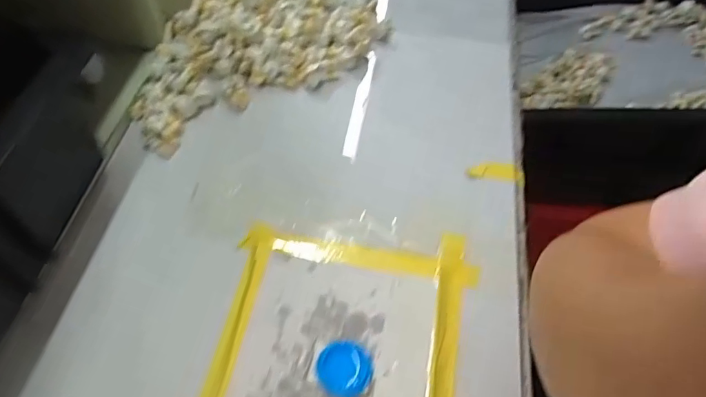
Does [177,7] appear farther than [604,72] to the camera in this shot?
No

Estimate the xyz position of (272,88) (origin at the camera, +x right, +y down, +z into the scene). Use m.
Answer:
(-0.066, -0.090, 0.406)

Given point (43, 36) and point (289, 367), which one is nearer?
point (289, 367)

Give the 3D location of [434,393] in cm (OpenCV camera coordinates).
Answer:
(4.3, 10.4, 27.5)

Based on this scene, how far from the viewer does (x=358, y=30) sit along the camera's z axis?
429mm

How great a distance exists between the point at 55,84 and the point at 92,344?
0.685 feet

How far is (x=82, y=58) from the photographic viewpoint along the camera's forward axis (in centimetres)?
38.7

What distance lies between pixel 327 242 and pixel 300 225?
0.021 meters

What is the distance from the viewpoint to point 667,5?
2.221 ft

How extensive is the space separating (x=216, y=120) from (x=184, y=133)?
0.027 metres

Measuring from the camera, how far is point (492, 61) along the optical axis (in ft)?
1.446

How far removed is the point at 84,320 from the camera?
0.307 meters

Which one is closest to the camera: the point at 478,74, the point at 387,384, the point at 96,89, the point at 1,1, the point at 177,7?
the point at 387,384

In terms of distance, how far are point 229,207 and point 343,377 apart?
0.445 feet

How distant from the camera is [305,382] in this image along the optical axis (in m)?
0.276

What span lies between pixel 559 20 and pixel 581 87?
158mm

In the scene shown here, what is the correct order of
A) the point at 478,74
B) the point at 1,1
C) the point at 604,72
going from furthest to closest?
the point at 604,72, the point at 478,74, the point at 1,1

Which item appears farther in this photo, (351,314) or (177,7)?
(177,7)

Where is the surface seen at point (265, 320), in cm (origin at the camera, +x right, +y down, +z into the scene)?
(-5.1, 7.1, 29.7)

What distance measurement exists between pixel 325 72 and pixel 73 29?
0.196 metres

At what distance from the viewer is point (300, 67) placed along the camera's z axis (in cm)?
41.3

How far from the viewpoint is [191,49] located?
1.325 ft

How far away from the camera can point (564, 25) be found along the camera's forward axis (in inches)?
27.15
